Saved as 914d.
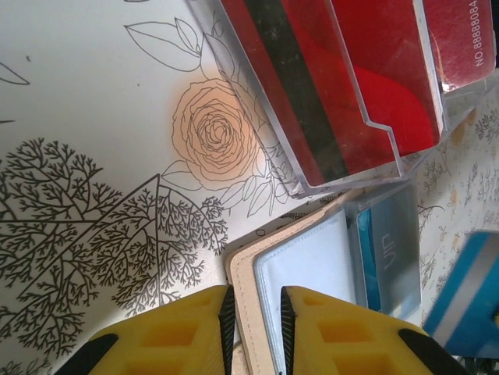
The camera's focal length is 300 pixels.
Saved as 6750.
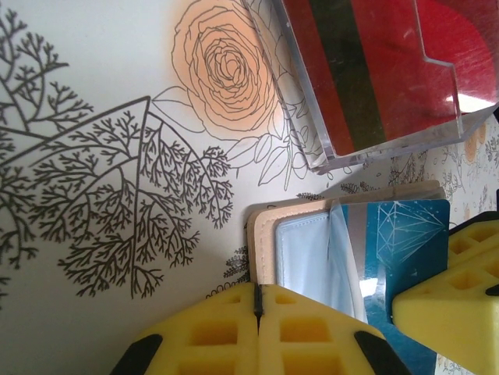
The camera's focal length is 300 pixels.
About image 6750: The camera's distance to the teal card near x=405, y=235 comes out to 12.6 centimeters.
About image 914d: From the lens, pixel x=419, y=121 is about 11.3 centimeters away.
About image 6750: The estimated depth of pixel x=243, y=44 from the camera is 9.2 centimeters.
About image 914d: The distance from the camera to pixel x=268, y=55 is 10.9 centimeters.
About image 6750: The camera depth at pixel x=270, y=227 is 9.8 centimeters.
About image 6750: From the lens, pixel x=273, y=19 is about 9.8 centimeters away.
